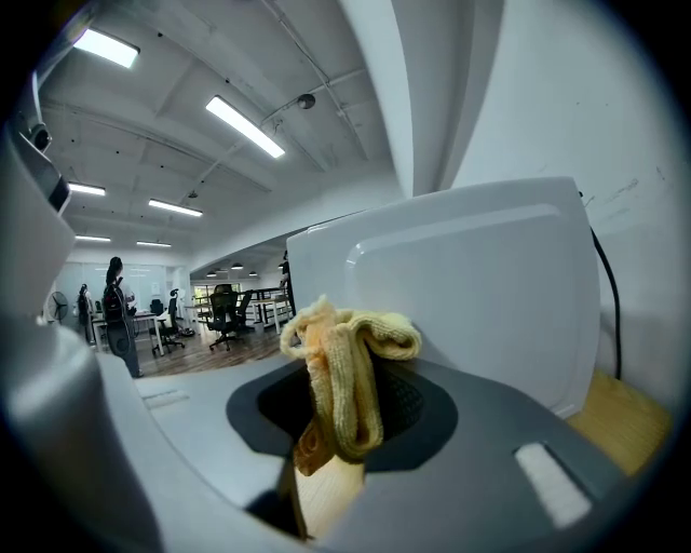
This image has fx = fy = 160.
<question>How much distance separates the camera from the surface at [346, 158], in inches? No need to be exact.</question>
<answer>112 inches</answer>
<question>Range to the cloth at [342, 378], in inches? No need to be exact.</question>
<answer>3 inches</answer>
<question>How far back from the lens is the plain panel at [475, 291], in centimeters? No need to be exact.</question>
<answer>10 centimeters</answer>
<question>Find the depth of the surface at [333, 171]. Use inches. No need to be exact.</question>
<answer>119 inches</answer>
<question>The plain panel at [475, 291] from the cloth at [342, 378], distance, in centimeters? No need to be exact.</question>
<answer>10 centimeters</answer>
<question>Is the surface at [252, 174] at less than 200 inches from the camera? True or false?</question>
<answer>True</answer>
